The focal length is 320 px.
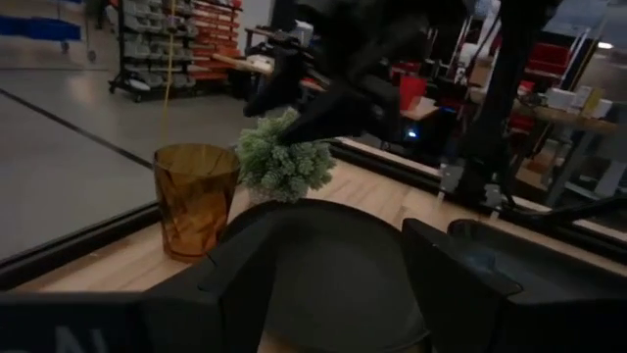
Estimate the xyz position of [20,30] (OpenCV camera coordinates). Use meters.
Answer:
(-3.248, -1.630, 3.460)

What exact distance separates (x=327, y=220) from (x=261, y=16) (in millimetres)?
4494

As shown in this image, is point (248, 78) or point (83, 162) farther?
point (248, 78)

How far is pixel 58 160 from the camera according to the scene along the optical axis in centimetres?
204.2

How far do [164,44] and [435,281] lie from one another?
14.040 ft

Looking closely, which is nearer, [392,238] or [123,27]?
[392,238]

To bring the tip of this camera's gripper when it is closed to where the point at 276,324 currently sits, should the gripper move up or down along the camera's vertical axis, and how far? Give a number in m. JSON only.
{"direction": "down", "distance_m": 0.115}

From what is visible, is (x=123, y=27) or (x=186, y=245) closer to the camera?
(x=186, y=245)

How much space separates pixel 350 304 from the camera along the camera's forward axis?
0.336 meters

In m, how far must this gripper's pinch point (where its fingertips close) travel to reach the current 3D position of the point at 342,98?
0.182

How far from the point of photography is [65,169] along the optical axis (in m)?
1.978

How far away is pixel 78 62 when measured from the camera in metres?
4.075

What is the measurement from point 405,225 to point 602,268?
56.9cm

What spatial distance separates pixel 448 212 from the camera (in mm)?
618

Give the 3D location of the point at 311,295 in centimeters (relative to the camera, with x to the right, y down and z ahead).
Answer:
(-0.5, 12.3, 33.6)

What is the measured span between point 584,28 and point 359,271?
406.2 cm

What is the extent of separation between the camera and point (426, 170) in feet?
2.563

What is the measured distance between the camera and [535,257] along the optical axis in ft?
1.640

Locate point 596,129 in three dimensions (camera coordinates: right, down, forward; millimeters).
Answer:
(1456, -257, 1629)

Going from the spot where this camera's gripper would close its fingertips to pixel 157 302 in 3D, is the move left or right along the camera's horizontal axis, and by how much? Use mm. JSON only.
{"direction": "left", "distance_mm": 29}

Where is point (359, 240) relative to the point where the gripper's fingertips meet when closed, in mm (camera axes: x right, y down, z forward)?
(49, 65, 328)

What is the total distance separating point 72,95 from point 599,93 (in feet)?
13.900

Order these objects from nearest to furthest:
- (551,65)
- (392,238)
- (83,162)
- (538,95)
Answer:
(392,238)
(538,95)
(83,162)
(551,65)

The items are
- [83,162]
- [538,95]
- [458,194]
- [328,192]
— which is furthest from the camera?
[83,162]

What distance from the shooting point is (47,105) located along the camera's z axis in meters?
2.805

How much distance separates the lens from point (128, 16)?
3294 mm

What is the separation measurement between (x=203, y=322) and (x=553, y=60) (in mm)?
3881
